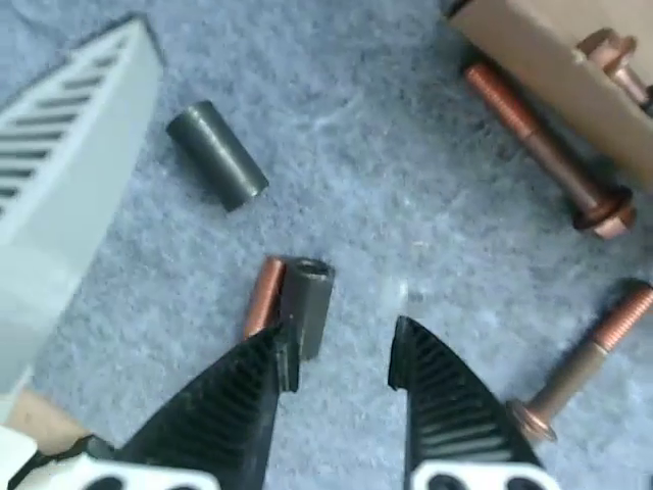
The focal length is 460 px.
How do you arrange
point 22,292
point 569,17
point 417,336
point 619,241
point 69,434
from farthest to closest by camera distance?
point 69,434
point 619,241
point 569,17
point 417,336
point 22,292

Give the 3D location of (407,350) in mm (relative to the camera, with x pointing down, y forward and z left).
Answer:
(26, 113, -17)

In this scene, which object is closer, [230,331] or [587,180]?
[587,180]

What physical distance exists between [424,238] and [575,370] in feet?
0.25

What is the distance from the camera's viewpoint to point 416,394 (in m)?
0.10

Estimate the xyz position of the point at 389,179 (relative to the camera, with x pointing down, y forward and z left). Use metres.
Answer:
(-0.024, 0.164, -0.018)

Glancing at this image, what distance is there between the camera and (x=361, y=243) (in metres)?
0.17

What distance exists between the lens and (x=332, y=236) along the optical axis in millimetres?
170

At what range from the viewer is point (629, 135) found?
0.403 feet

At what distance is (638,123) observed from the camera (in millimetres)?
111

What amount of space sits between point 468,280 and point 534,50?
84mm

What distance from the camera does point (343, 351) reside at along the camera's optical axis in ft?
0.60

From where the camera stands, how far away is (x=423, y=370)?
105mm

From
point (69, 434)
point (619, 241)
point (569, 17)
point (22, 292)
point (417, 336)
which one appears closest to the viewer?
point (22, 292)

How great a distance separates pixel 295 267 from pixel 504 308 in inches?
3.20

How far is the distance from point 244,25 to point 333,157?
0.170 feet

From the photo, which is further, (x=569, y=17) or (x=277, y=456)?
(x=277, y=456)

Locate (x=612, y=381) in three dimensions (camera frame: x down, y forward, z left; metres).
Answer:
(0.053, 0.181, -0.108)

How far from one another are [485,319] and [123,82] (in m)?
0.14

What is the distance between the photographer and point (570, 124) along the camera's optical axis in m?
0.15

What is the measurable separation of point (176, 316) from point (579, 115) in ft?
0.52

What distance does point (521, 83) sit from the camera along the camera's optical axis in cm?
14.7

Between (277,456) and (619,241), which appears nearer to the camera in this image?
(619,241)
